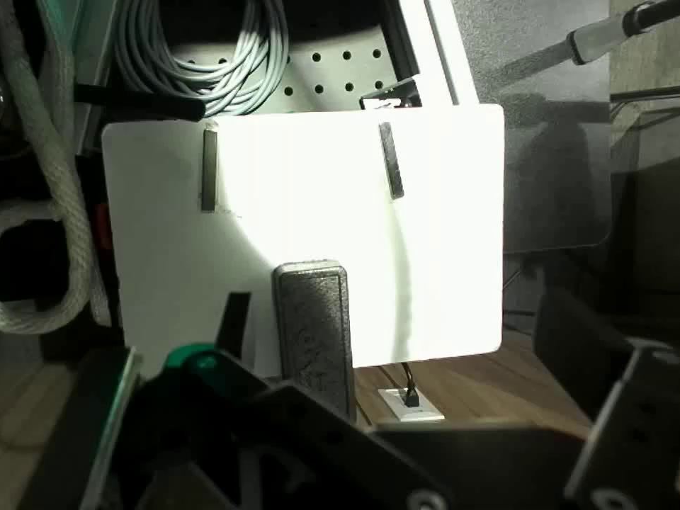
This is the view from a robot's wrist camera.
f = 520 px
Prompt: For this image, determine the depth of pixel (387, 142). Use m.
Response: 0.390 m

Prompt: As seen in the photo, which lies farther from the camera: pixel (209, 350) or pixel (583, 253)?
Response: pixel (583, 253)

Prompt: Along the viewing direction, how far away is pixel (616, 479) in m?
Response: 0.076 m

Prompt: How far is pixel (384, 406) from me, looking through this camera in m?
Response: 1.023 m

